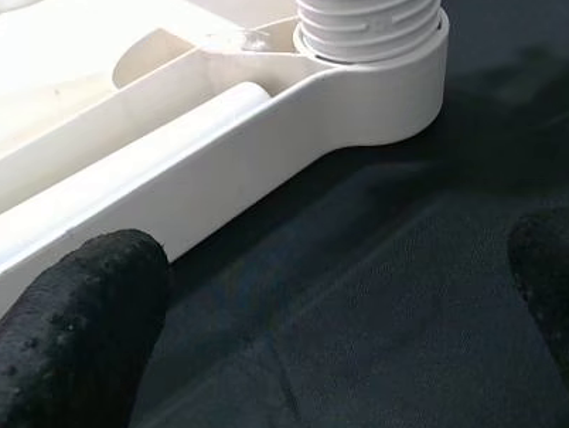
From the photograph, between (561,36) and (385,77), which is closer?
(385,77)

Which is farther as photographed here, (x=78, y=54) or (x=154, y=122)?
(x=78, y=54)

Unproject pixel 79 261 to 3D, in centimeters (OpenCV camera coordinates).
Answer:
(-2.8, 0.7, 8.2)

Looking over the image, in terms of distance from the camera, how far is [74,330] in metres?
0.069

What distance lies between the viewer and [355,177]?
0.227 m

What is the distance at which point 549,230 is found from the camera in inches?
3.44

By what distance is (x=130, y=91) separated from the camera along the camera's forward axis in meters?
0.223

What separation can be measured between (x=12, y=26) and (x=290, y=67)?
0.822 feet

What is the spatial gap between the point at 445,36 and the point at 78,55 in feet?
0.710

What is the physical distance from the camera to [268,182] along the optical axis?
221mm

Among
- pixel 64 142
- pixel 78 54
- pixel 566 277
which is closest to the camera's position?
pixel 566 277

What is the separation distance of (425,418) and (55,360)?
0.395 feet

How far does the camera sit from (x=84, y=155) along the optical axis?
0.732 ft

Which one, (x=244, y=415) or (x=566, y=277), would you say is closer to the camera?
(x=566, y=277)

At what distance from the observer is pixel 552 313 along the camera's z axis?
0.278ft

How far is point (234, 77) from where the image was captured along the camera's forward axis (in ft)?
0.760

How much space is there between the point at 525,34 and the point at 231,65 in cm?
14.8

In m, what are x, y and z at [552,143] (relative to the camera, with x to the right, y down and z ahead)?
(0.104, -0.027, 0.218)

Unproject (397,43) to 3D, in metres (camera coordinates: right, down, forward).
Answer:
(0.039, -0.058, 0.193)

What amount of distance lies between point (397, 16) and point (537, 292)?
125mm

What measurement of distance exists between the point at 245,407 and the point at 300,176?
0.096m

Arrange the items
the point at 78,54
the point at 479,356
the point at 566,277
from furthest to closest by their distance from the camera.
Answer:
the point at 78,54 > the point at 479,356 > the point at 566,277

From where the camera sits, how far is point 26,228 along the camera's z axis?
0.644ft
